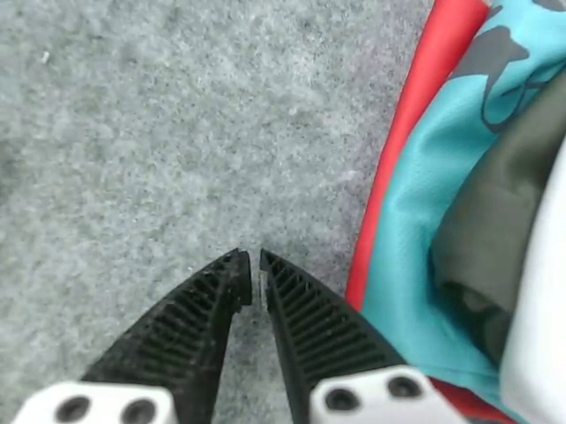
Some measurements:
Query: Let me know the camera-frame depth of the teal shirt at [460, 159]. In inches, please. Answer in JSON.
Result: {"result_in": 5.0}
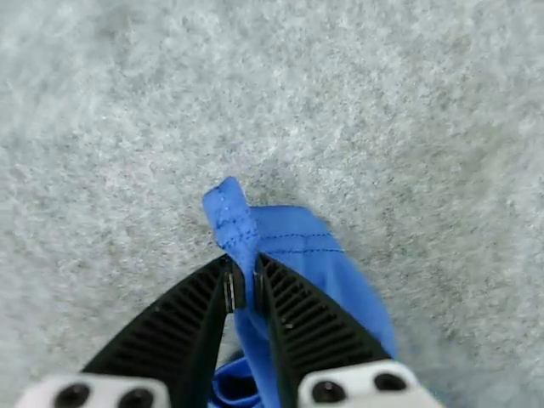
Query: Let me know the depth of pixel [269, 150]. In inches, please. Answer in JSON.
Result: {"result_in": 6.9}
